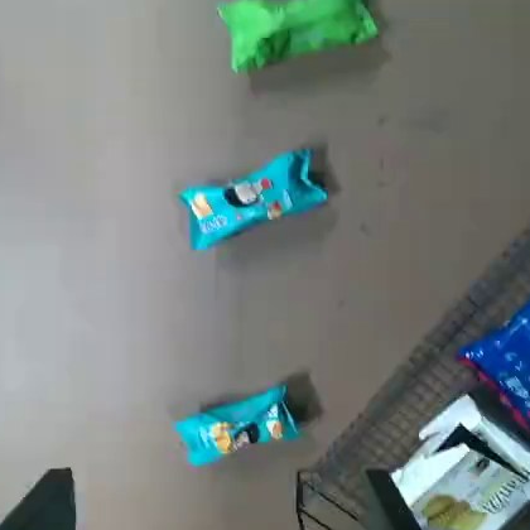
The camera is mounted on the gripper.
How far across, left or right, is the green chip packet from the jaws (inches)? Roughly is fine. Return JSON. Use signs: + is left.
Answer:
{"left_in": -1}
From what the wrist cam shows, up or down to be dead-on the green chip packet? Return JSON.
Answer:
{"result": "up"}
